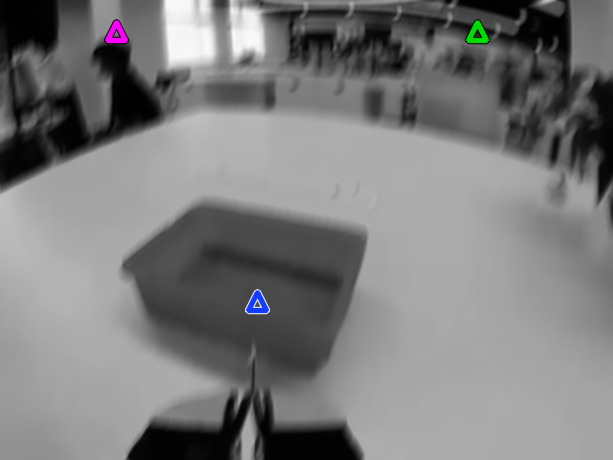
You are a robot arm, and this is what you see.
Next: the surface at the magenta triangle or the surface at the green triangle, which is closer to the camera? The surface at the magenta triangle.
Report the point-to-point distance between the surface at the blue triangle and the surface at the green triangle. 5.931 meters.
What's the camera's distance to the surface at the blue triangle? 0.263 meters.
